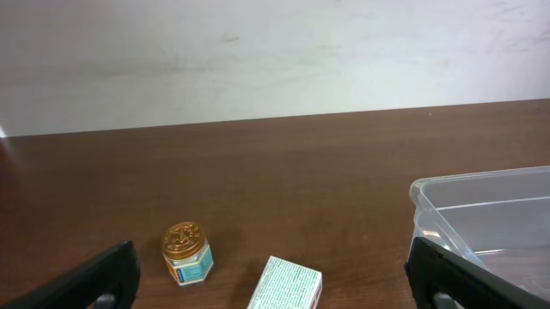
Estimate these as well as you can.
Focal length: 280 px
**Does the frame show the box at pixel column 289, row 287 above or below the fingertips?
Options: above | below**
below

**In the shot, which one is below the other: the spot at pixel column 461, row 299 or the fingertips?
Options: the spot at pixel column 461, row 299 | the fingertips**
the spot at pixel column 461, row 299

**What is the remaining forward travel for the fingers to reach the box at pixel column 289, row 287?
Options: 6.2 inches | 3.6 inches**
3.6 inches

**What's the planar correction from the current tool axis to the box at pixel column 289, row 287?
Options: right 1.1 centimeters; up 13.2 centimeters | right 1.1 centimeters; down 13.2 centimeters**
right 1.1 centimeters; down 13.2 centimeters

